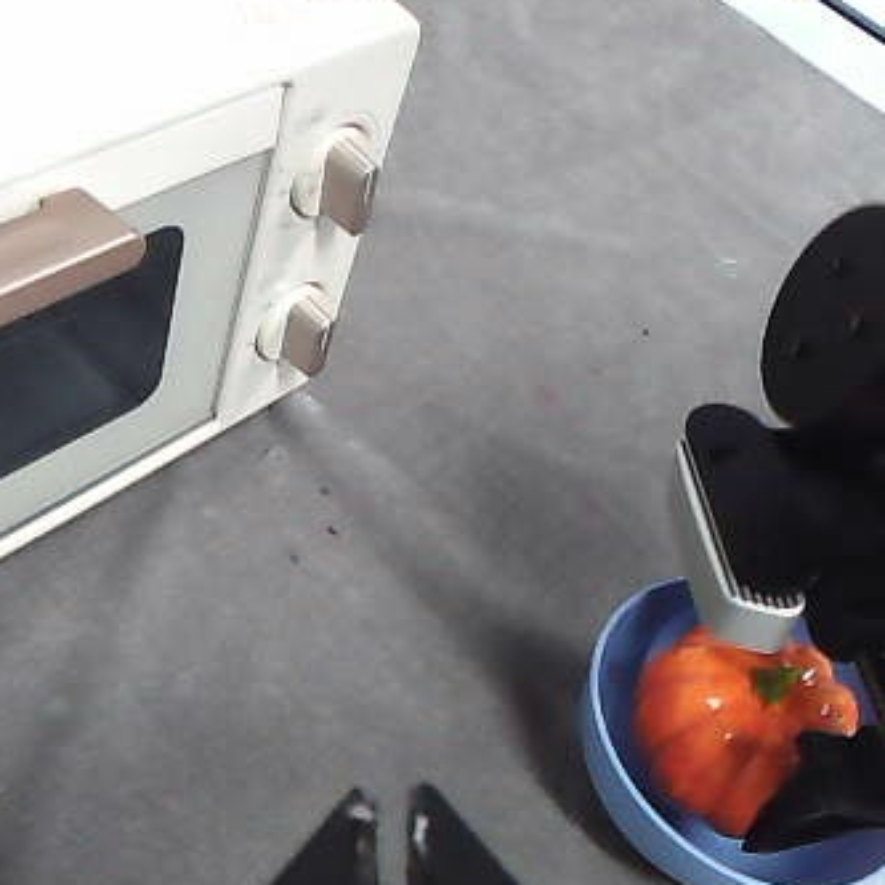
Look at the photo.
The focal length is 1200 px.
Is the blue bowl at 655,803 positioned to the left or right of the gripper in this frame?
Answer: Right, judging by the image.
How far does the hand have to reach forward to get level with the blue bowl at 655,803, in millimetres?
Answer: Something like 293 millimetres.
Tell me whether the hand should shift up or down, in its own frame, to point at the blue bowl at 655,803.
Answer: It's down in the gripper's frame.
